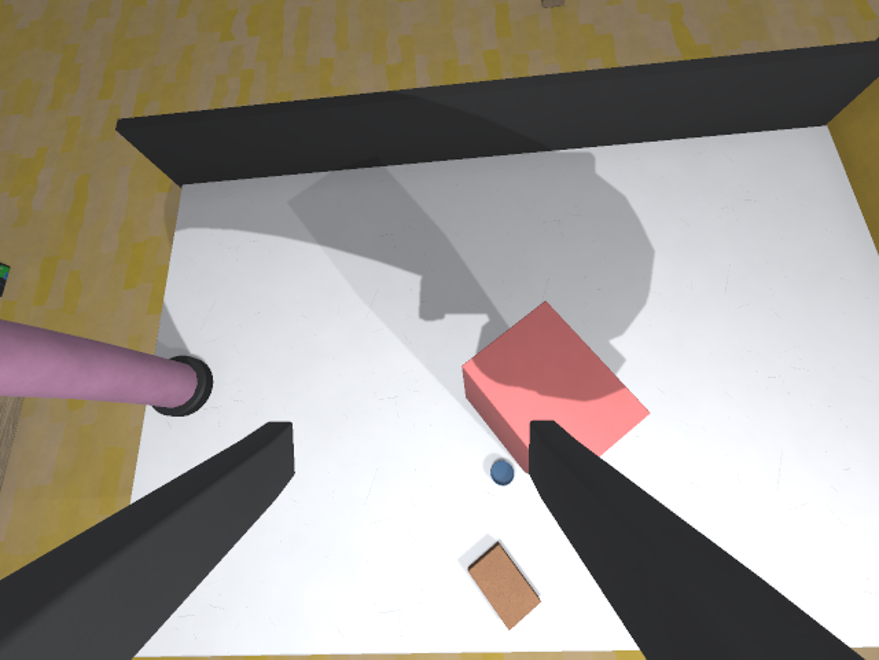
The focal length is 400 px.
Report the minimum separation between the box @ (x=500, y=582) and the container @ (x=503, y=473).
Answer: 7 centimetres
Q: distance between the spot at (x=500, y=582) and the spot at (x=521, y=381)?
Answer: 30 centimetres
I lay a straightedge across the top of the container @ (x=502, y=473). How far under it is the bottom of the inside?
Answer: 1 centimetre
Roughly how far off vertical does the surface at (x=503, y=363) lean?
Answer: 90°
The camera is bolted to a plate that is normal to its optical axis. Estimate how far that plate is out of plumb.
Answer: 73°
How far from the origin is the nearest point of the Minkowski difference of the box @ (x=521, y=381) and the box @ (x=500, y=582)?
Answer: 9 centimetres
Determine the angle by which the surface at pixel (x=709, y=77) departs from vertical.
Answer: 0°
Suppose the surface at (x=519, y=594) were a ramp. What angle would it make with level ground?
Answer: 0°
